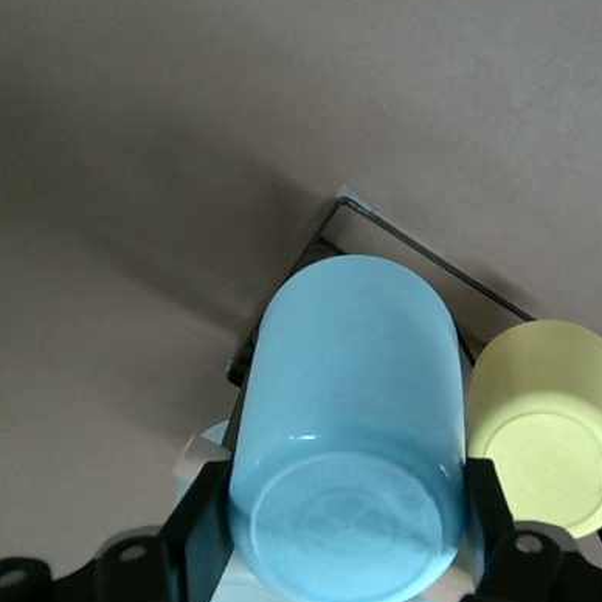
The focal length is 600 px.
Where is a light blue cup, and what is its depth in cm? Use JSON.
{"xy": [346, 515], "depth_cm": 13.2}
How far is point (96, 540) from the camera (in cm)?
40.2
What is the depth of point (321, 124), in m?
0.326
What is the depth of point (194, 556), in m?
0.125
